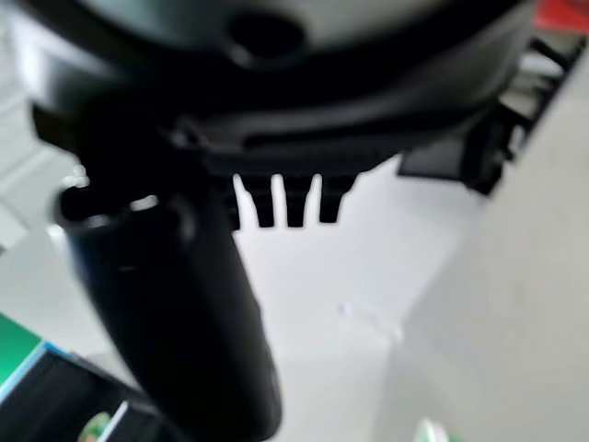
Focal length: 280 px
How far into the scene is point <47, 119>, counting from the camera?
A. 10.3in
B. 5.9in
B.
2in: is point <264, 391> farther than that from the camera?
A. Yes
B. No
A.
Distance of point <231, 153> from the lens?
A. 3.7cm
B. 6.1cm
B.
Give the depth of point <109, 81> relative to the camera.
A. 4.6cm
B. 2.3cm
A.
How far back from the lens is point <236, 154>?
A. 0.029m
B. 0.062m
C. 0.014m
B.
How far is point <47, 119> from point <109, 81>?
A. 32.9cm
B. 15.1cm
B.
